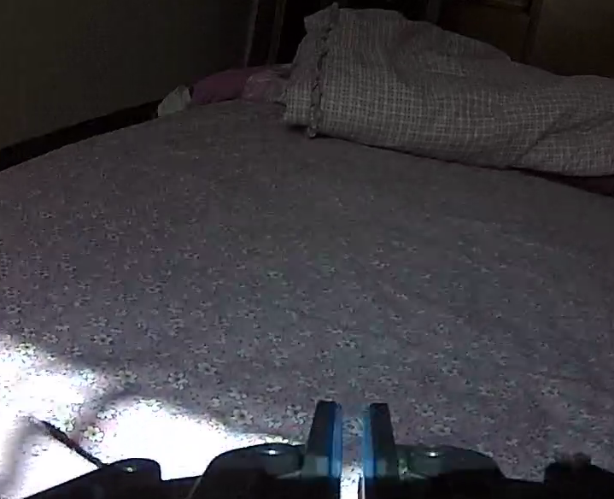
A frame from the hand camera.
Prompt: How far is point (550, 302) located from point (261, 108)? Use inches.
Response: 25.9

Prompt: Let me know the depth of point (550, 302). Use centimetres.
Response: 54.3

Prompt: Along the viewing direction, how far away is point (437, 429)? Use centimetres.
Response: 35.3

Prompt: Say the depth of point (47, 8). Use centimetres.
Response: 179.9

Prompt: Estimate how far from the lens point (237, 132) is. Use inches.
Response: 35.0

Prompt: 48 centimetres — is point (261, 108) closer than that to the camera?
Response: no

